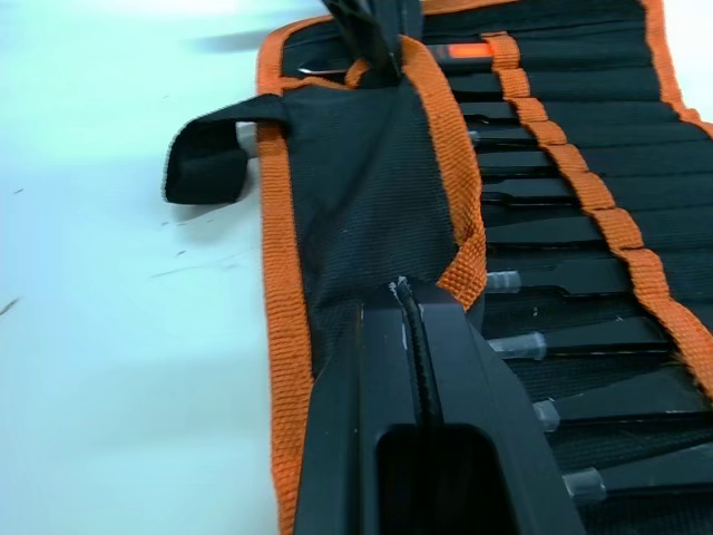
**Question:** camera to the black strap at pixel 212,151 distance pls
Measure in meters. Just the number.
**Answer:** 0.130

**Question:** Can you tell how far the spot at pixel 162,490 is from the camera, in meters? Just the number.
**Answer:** 0.082

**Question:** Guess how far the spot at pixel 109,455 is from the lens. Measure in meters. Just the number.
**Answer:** 0.085

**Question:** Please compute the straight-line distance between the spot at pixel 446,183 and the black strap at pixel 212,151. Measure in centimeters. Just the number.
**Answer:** 7.0

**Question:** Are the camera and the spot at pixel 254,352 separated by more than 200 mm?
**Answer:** No

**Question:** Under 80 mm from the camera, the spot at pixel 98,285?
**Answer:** No

